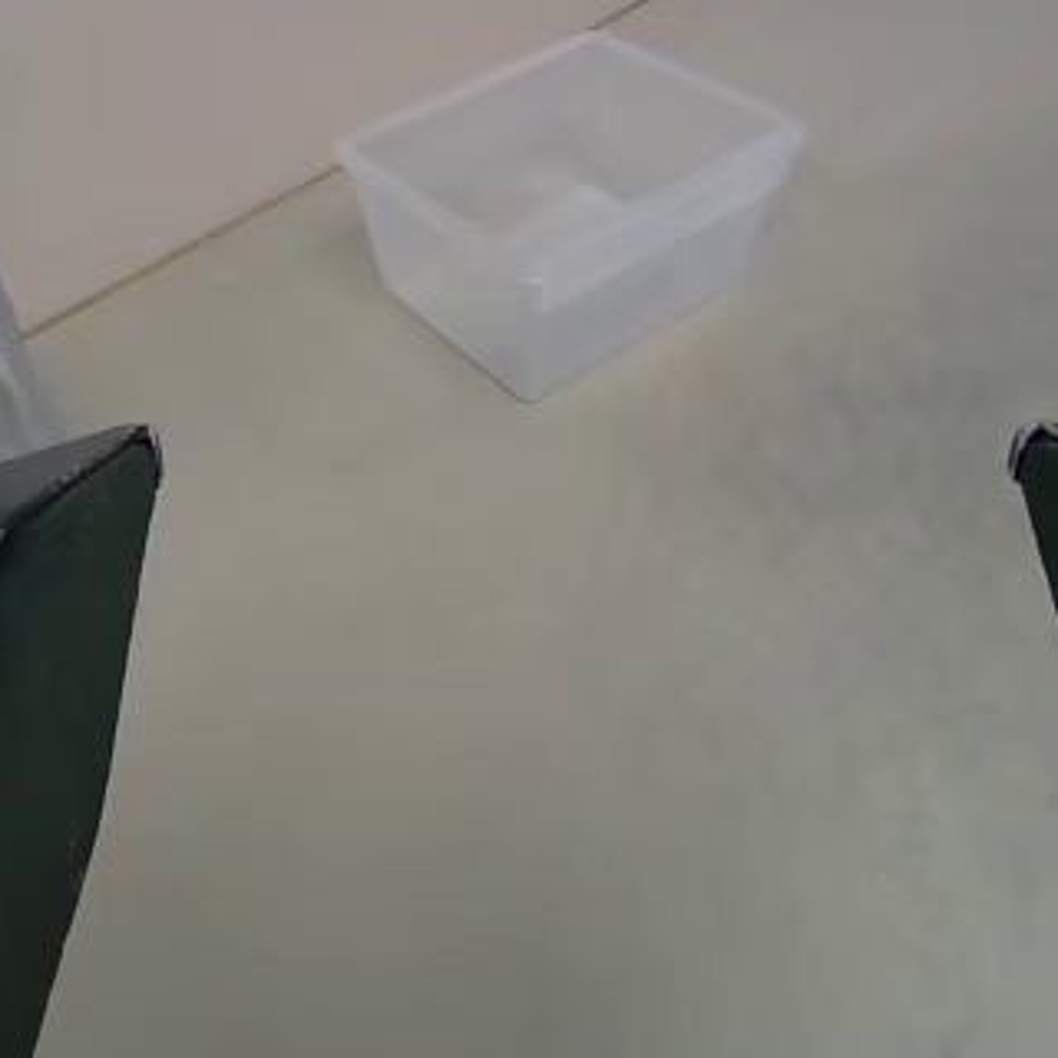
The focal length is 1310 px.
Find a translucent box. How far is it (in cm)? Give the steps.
Position in the image: (576, 196)
Opposite edges: (392, 290), (775, 111)
Apparent size = √((775 − 392)² + (290 − 111)²) = 423 px
Real size ≈ 10.4 cm
Depth = focal length × real size / apparent size = 1310 × 10.4 / 423 = 32.2 cm
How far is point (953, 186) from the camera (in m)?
0.356
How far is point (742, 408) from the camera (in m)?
0.298
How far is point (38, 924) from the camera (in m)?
0.075
